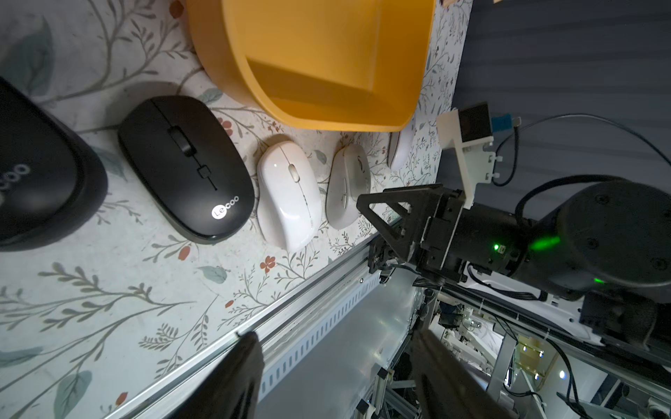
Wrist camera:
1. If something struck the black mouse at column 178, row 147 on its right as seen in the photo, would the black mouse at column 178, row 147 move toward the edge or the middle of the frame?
the edge
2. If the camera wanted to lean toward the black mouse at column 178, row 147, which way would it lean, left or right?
left
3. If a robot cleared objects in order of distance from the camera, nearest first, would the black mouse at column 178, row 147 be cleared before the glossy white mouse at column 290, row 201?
yes
